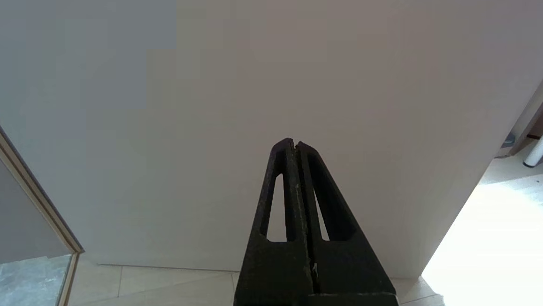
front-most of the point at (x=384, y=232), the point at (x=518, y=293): the point at (x=384, y=232)
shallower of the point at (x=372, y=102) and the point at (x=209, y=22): the point at (x=209, y=22)
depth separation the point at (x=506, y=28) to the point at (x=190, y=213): 24.6 cm
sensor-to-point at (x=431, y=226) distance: 70.7 cm
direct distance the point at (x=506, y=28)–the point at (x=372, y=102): 20.1 cm
